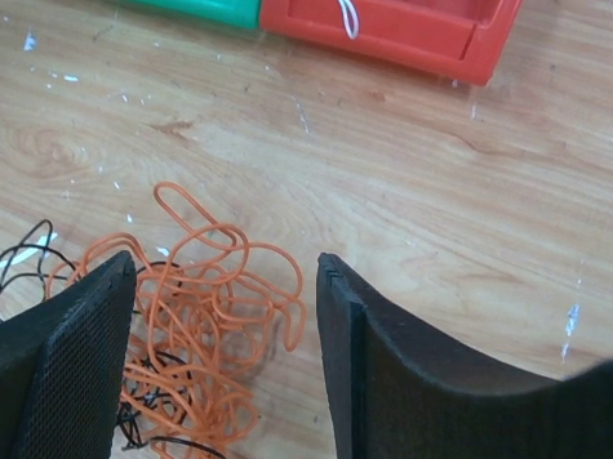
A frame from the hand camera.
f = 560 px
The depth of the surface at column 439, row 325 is 26.1 cm.
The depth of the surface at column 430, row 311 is 26.4 cm.
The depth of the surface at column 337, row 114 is 30.0 cm.
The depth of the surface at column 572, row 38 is 31.6 cm.
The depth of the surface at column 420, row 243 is 27.5 cm.
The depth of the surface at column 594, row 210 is 28.1 cm.
